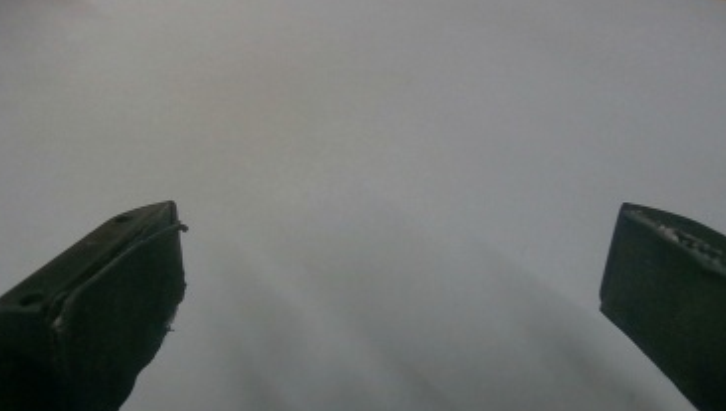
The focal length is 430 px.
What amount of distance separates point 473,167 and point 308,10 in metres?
0.178

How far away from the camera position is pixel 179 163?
19.6 centimetres

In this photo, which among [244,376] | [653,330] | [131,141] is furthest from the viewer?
[131,141]

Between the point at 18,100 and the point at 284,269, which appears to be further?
the point at 18,100

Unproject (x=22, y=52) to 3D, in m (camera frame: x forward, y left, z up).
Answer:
(0.256, 0.212, 0.095)

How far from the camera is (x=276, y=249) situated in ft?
0.547

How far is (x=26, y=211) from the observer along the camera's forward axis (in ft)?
0.574

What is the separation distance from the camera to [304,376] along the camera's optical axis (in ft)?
0.445

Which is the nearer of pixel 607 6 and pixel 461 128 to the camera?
pixel 461 128

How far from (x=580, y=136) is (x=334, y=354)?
6.38 inches

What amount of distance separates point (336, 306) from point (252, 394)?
1.52 inches

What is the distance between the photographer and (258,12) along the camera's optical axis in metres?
0.295

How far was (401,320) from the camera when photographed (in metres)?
0.150

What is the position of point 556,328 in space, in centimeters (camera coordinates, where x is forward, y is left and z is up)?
(14.9, -6.6, -4.2)

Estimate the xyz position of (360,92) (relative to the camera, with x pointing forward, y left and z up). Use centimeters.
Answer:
(23.6, 0.2, 6.2)

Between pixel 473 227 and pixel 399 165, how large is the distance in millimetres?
45

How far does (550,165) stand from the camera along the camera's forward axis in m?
0.202

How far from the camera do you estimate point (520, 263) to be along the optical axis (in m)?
0.167

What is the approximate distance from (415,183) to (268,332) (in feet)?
0.293

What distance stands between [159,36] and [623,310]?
0.951 feet

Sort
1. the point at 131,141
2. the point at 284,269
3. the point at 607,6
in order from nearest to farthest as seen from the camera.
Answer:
the point at 284,269
the point at 131,141
the point at 607,6

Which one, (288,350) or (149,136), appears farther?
(149,136)

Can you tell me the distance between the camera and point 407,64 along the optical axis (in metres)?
0.255
